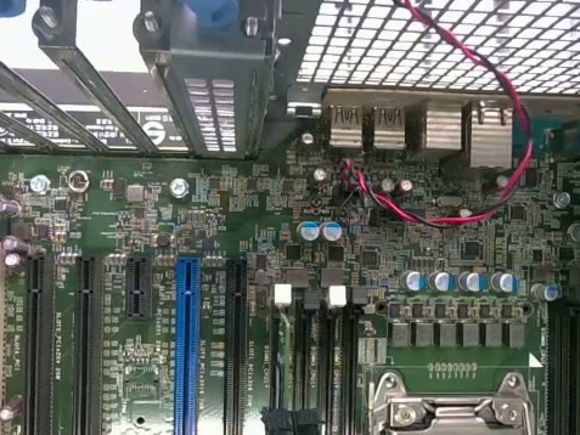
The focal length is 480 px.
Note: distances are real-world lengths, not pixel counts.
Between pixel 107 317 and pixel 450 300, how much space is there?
0.15 m

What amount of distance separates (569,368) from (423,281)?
0.08 m

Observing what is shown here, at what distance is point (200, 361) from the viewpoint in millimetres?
200

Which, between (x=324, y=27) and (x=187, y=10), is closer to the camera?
(x=187, y=10)

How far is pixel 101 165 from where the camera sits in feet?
0.66

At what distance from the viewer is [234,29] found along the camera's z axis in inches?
3.92

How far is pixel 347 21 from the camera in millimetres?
129

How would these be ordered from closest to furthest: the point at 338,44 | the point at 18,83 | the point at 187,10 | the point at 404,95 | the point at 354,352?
the point at 187,10 < the point at 18,83 < the point at 338,44 < the point at 404,95 < the point at 354,352

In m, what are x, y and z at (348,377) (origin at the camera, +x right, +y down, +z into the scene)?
(0.025, 0.069, 0.204)

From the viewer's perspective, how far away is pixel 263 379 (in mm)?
202

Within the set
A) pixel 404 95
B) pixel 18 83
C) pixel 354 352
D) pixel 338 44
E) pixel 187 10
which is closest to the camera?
pixel 187 10

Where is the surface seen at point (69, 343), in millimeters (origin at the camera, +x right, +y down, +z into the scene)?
(-93, 53, 195)

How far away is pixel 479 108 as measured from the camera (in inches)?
7.47

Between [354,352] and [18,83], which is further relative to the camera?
[354,352]

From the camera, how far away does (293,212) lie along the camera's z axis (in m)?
0.21

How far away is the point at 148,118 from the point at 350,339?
122 mm

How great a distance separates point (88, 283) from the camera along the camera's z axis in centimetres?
19.2

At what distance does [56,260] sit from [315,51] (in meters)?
0.14

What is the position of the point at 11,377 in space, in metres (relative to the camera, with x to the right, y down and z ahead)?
(-0.117, 0.067, 0.191)

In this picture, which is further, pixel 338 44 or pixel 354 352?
pixel 354 352

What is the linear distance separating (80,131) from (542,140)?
19.5 cm

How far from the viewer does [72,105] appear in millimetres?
139

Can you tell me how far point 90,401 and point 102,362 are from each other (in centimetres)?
1.6
